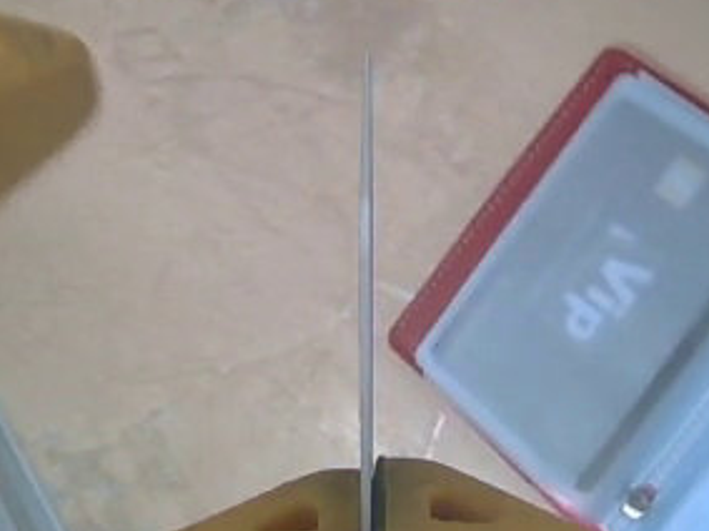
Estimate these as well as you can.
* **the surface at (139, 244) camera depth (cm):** 35.4
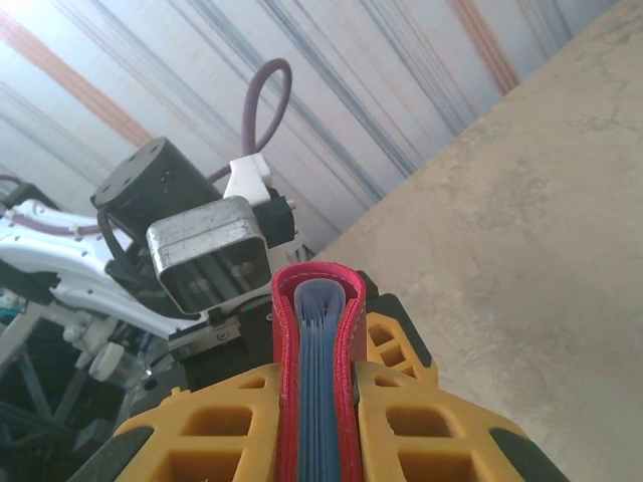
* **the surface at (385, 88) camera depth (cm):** 66.9
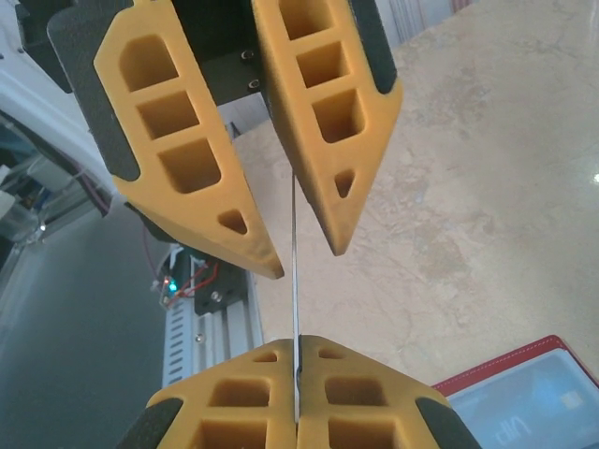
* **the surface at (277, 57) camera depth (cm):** 8.1
